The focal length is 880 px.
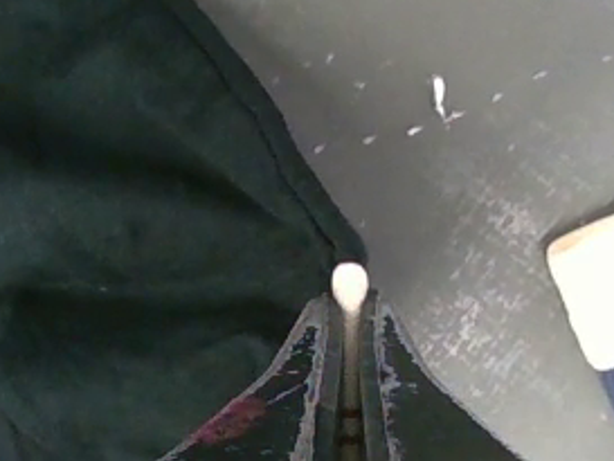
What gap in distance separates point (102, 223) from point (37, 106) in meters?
0.034

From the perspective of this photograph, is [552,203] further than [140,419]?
Yes

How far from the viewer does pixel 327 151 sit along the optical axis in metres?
0.227

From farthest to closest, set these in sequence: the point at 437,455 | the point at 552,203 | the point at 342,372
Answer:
the point at 552,203, the point at 342,372, the point at 437,455

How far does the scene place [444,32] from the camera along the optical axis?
219 mm

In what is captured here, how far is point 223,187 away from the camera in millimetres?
217

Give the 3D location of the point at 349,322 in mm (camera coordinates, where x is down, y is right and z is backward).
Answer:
(13, 6, -130)

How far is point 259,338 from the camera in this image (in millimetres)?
209

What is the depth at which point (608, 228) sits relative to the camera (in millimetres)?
221

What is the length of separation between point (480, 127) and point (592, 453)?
0.095 m

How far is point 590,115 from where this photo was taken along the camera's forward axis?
22.0 cm

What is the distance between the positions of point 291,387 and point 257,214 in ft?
0.380

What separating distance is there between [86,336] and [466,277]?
0.315 ft

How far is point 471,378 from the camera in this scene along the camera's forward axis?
236 mm

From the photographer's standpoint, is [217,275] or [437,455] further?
[217,275]

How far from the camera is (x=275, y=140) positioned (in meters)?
0.220

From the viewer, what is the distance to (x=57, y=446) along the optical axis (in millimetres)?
206

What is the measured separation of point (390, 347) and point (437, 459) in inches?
1.37

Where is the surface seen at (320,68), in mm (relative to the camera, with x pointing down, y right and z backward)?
(-41, 4, -223)

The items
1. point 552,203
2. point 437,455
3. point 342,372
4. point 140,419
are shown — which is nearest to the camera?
point 437,455

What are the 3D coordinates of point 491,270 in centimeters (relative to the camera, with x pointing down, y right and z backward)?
(1.1, 4.9, -23.0)

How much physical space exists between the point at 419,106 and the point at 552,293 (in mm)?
61

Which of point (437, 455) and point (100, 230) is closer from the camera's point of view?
point (437, 455)
